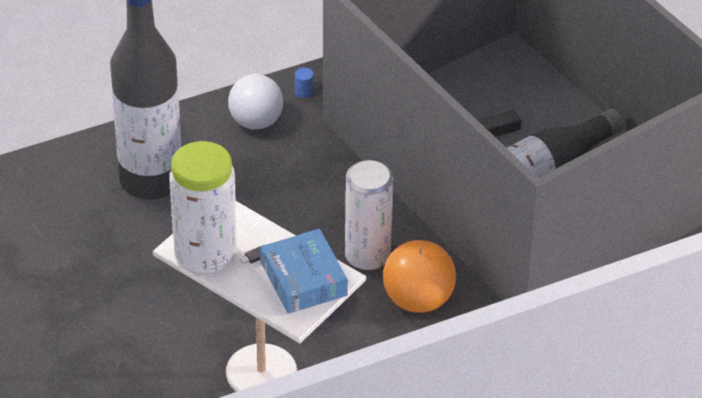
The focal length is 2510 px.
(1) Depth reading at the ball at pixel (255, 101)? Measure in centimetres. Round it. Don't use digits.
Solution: Three hundred one centimetres.
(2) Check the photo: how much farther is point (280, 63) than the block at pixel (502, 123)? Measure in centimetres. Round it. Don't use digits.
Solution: One hundred forty centimetres.
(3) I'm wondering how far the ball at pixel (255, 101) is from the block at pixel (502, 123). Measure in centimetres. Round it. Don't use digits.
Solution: Thirty centimetres.
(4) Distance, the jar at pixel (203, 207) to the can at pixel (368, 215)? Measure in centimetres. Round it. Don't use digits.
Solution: Thirty-one centimetres.
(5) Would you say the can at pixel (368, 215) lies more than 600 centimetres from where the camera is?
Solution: Nope.
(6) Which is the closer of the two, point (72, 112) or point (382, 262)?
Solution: Point (382, 262).
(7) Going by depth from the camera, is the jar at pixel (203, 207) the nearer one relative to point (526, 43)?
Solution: Yep.
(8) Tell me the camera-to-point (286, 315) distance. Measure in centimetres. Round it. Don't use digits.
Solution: Two hundred sixty-one centimetres.
